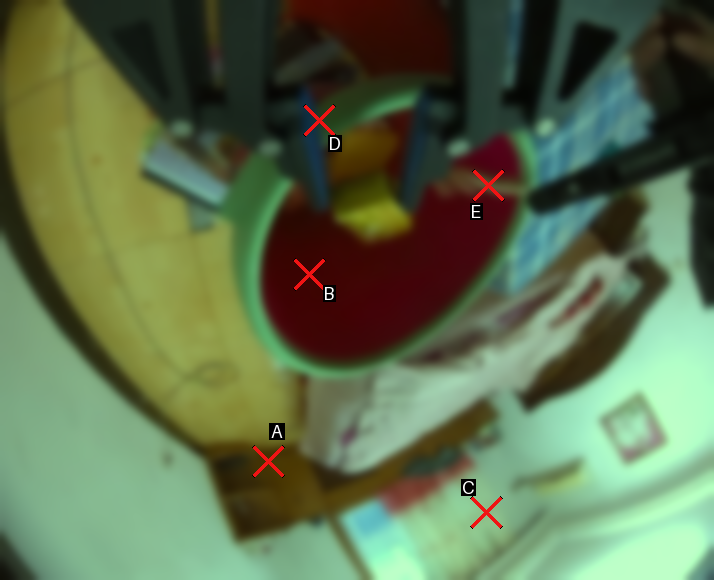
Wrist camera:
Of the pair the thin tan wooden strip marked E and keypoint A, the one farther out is keypoint A.
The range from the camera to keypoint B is 11.6 inches.
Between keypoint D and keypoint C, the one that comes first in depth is keypoint D.
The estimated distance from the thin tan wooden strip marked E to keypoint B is 7.6 inches.
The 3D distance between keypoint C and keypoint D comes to 155.8 inches.
